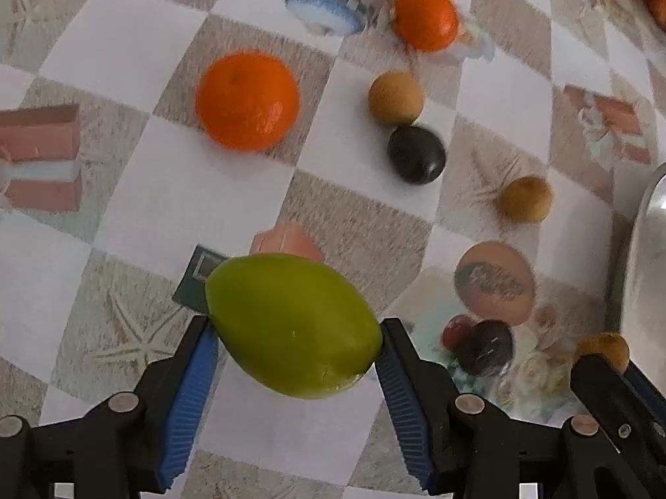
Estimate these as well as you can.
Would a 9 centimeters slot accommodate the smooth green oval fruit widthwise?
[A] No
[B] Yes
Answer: [B]
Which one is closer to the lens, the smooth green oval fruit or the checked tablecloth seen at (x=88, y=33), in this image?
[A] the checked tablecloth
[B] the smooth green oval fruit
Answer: [B]
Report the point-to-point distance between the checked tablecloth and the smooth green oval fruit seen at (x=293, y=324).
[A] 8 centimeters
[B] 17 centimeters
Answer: [B]
